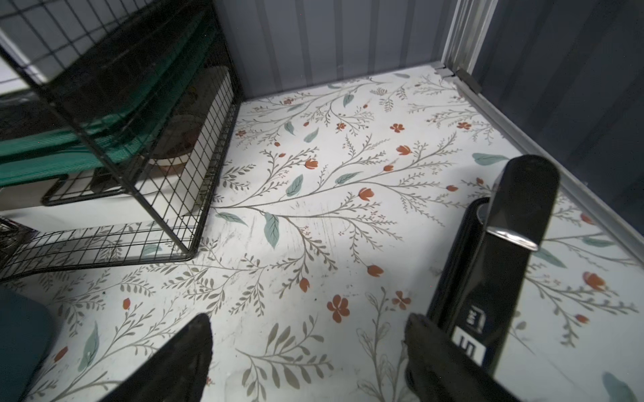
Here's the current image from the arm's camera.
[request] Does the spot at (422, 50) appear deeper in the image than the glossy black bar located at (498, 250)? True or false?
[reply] true
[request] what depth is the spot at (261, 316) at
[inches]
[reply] About 6.9 in from the camera.
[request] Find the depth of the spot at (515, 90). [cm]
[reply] Somewhere near 28.8 cm.
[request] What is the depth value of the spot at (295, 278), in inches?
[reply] Looks like 7.5 in.
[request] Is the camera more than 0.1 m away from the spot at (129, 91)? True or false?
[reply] true
